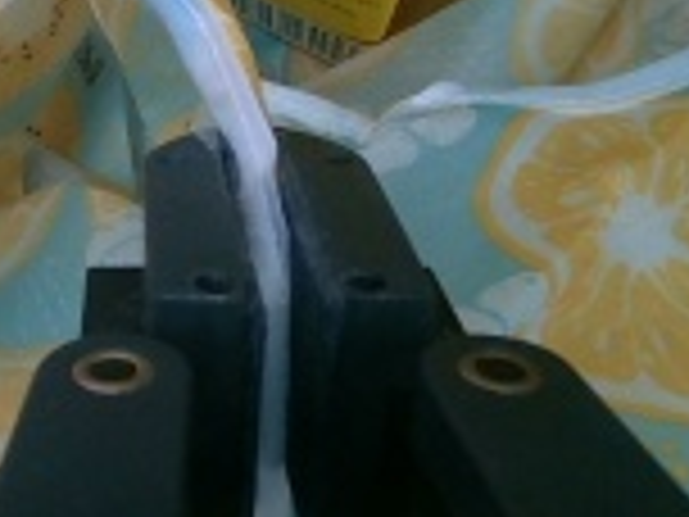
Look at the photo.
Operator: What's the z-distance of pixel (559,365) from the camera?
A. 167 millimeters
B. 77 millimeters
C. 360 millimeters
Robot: B. 77 millimeters
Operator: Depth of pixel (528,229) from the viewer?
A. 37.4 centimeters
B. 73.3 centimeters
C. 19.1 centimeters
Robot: C. 19.1 centimeters
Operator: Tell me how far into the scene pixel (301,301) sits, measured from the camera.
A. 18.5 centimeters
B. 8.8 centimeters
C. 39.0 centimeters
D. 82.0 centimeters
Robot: B. 8.8 centimeters
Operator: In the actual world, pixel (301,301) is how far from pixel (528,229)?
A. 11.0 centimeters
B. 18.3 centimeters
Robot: A. 11.0 centimeters
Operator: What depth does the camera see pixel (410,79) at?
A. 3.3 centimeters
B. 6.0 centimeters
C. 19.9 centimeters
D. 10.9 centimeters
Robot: C. 19.9 centimeters
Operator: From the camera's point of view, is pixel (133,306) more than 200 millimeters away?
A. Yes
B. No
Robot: B. No
